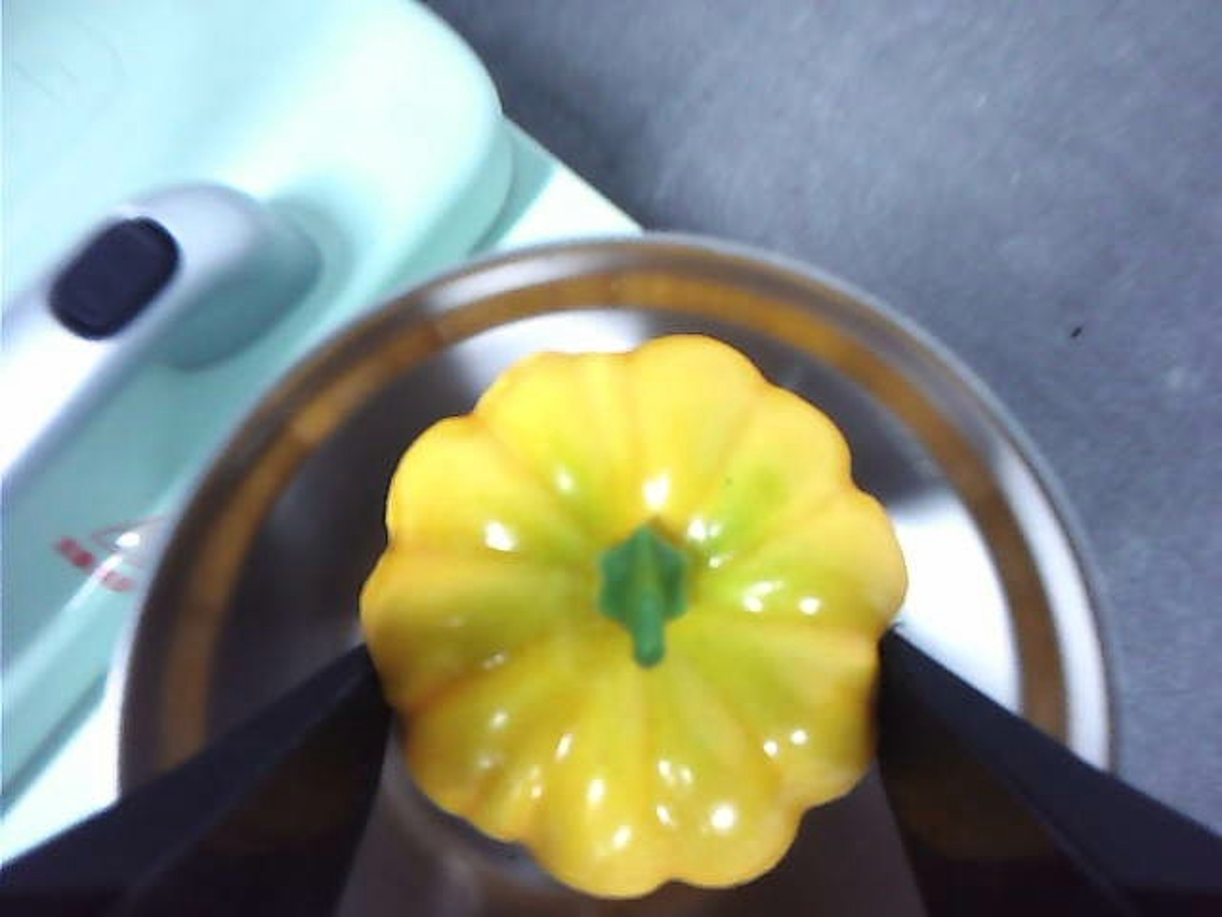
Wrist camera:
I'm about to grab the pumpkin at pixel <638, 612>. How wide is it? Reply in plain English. In reality, the pumpkin at pixel <638, 612> is 6.6 cm wide.
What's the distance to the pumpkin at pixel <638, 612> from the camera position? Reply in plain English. The depth of the pumpkin at pixel <638, 612> is 9.8 cm.
